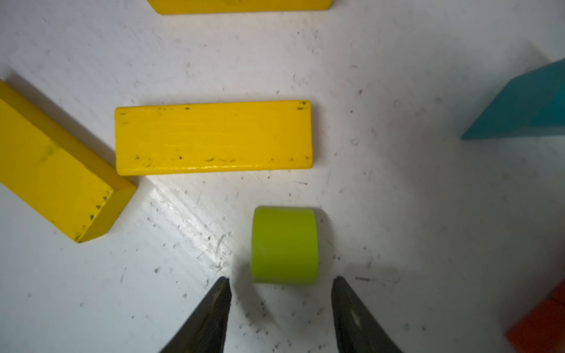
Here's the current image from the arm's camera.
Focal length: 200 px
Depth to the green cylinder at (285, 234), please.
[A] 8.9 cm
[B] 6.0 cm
[A] 8.9 cm
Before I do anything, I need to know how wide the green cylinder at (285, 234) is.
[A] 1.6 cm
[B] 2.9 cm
[B] 2.9 cm
